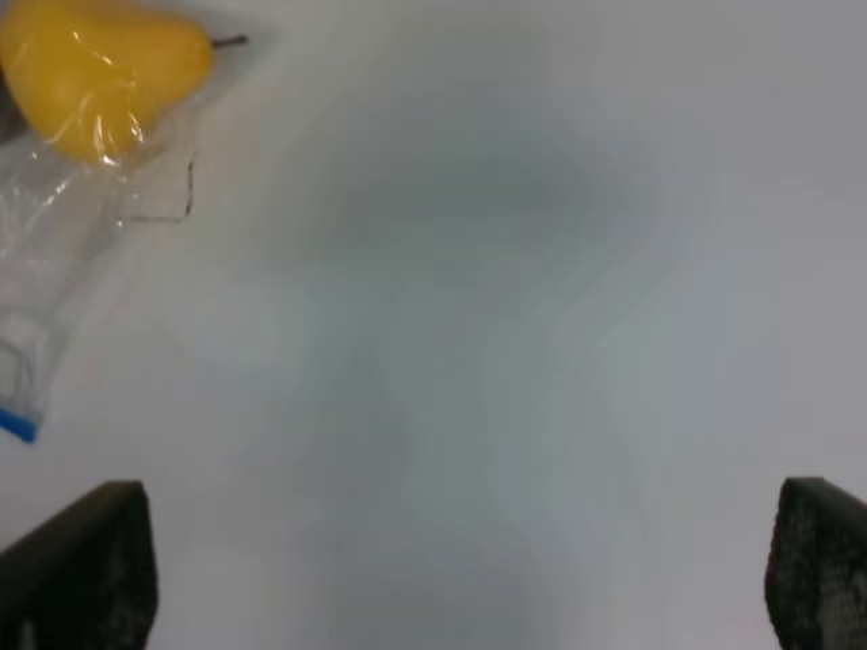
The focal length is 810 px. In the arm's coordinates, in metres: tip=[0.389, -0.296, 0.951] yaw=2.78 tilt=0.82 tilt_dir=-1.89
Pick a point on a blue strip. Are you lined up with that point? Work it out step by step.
Blue strip: at (22, 427)
Where the gripper would land, going straight down: (469, 643)
Offset right in the picture ≈ -0.197 m
Offset up in the picture ≈ 0.092 m
Picture right, in the arm's axes = (cos(yaw), sin(yaw)) = (cos(2.78), sin(2.78)) = (-0.935, 0.354)
Picture up, in the arm's axes = (-sin(yaw), cos(yaw)) = (-0.354, -0.935)
Move = offset right * picture right + offset up * picture up = -0.197 * (-0.935, 0.354) + 0.092 * (-0.354, -0.935) = (0.152, -0.156) m
Goal = tip + move = (0.389, -0.296) + (0.152, -0.156) = (0.541, -0.452) m
Distance to move = sqrt(0.152^2 + (-0.156)^2) = 0.218 m
Lined up (within 0.02 m)? 0.218 >= 0.02, so no
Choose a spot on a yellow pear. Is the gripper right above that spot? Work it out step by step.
Yellow pear: at (95, 68)
Where the gripper would land, going straight down: (469, 643)
Offset right in the picture ≈ -0.158 m
Offset up in the picture ≈ 0.233 m
Picture right, in the arm's axes = (cos(yaw), sin(yaw)) = (cos(2.78), sin(2.78)) = (-0.935, 0.354)
Picture up, in the arm's axes = (-sin(yaw), cos(yaw)) = (-0.354, -0.935)
Move = offset right * picture right + offset up * picture up = -0.158 * (-0.935, 0.354) + 0.233 * (-0.354, -0.935) = (0.065, -0.274) m
Goal = tip + move = (0.389, -0.296) + (0.065, -0.274) = (0.454, -0.570) m
Distance to move = sqrt(0.065^2 + (-0.274)^2) = 0.282 m
Lined up (within 0.02 m)? 0.282 >= 0.02, so no
